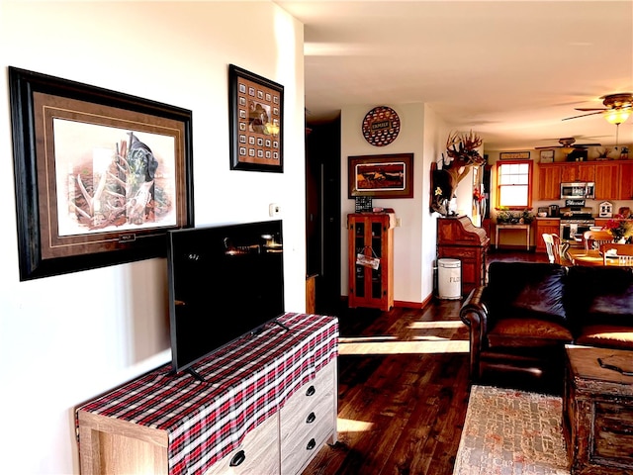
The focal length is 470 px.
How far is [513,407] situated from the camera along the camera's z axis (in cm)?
327

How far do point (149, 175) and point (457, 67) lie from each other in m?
3.25

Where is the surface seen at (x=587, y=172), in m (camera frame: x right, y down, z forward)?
(6.24, -1.49, 10.83)

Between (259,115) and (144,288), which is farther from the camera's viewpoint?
(259,115)

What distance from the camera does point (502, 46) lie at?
3568mm

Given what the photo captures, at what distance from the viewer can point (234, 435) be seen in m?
1.77

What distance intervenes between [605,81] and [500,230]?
7.39 metres

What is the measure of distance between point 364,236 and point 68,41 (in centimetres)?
463

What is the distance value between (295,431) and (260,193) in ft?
4.23

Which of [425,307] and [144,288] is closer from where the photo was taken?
[144,288]

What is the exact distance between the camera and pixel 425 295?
6.25m

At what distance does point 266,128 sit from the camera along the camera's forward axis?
2.72m

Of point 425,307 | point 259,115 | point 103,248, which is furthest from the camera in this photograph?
point 425,307

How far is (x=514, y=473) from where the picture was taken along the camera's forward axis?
2504 millimetres

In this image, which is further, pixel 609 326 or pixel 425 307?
pixel 425 307

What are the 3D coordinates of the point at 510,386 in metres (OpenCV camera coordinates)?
(1.46, 1.12, 3.54)

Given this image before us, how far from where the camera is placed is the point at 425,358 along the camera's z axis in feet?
14.0

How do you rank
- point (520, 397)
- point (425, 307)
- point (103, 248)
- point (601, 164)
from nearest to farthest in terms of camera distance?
point (103, 248) < point (520, 397) < point (425, 307) < point (601, 164)

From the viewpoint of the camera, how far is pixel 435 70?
429 cm

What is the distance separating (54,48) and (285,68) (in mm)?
1631

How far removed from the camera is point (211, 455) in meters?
1.64

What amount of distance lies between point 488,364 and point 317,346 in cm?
172

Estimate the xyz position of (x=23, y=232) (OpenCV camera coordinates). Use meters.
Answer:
(-0.89, -0.02, 1.43)
